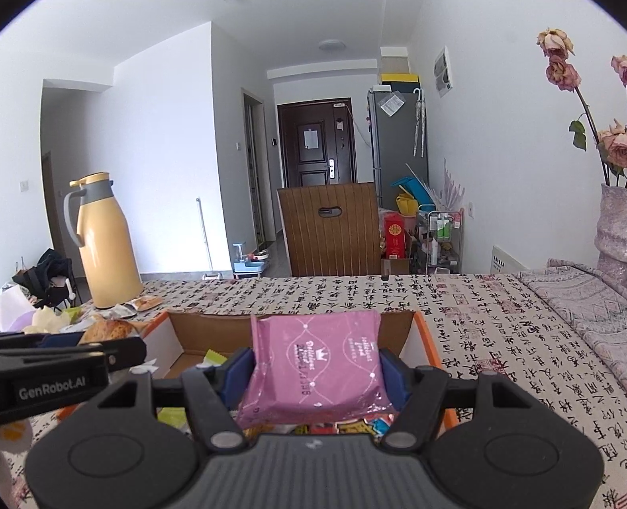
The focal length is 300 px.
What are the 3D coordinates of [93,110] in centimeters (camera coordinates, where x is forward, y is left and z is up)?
(256.5, 268.1, 185.8)

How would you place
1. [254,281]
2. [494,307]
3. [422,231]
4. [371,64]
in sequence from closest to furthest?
1. [494,307]
2. [254,281]
3. [422,231]
4. [371,64]

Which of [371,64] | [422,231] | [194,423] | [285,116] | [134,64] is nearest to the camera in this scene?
[194,423]

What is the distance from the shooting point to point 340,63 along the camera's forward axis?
384.4 centimetres

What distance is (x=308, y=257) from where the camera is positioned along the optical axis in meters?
1.173

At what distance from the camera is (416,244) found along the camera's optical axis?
1.984 metres

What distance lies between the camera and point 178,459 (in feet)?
0.140

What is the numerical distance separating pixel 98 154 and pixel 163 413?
3.750m

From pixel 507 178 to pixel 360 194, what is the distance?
0.730 metres

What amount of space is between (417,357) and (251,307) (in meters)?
0.333

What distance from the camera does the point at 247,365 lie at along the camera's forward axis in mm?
117

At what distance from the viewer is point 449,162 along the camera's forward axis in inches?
80.75

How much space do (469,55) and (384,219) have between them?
4.075 feet

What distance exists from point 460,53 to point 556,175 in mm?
1187

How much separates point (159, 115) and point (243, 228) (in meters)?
1.596

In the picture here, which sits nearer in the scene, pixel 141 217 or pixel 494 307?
pixel 494 307

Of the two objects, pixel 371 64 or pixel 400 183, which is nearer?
pixel 400 183

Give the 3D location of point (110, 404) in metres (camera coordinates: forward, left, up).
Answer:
(0.061, 0.058, -0.040)

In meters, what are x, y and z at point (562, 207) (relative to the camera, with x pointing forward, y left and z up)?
(0.735, -0.842, 0.189)

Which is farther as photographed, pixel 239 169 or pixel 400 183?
pixel 239 169

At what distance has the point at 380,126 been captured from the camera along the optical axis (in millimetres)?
2761

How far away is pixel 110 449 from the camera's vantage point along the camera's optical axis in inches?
1.58

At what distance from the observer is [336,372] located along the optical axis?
121mm
